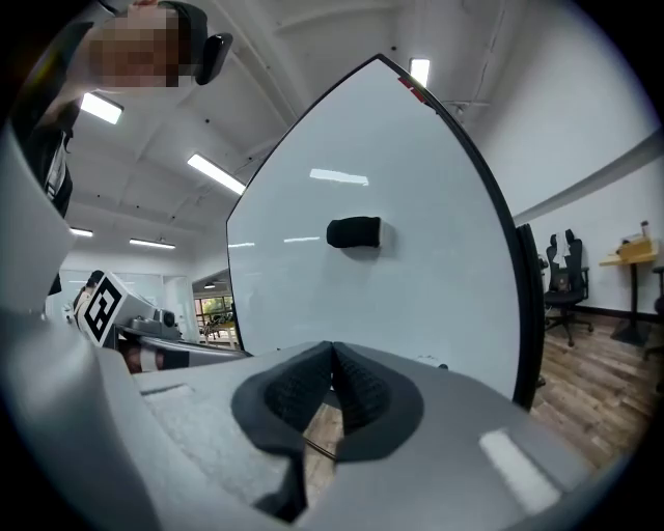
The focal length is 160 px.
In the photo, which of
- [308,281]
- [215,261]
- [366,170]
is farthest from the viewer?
[215,261]

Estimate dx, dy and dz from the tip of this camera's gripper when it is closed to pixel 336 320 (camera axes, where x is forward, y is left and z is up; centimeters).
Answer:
(25.9, -1.5, -8.4)

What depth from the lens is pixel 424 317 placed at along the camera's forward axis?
24.2 cm

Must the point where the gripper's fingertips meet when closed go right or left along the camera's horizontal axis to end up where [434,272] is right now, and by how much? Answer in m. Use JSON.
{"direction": "right", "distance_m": 0.174}

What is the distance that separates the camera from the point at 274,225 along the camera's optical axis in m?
0.536

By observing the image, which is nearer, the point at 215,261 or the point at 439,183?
the point at 439,183

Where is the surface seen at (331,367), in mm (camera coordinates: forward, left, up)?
(97, 1, -72)

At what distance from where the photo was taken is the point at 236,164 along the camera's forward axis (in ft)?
7.941

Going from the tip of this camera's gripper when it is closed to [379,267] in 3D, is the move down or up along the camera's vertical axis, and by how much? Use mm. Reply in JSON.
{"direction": "up", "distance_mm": 48}

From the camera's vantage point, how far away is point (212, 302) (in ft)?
14.090

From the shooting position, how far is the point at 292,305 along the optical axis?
48.1 cm

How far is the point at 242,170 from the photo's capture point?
6.914 ft

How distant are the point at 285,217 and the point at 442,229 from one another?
437mm

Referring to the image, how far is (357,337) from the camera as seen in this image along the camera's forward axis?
0.330m

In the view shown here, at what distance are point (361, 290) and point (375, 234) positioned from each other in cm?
12.2

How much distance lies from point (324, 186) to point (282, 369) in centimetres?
40.4

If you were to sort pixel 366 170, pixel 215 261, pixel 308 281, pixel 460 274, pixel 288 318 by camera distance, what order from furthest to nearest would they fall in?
pixel 215 261, pixel 288 318, pixel 308 281, pixel 366 170, pixel 460 274

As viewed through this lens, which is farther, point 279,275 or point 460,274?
point 279,275

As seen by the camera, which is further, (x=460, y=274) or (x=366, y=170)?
(x=366, y=170)

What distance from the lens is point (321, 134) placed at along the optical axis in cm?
38.2

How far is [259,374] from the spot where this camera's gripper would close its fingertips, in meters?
0.057

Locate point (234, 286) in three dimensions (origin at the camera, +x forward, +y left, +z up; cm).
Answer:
(86.2, 60.2, -13.5)

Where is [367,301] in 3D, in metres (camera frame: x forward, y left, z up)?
(0.312, -0.071, -0.075)

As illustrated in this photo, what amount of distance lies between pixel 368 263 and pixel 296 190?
32.8cm

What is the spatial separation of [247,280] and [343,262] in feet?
1.934

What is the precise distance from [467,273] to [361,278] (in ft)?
0.633

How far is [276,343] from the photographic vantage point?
56.7 cm
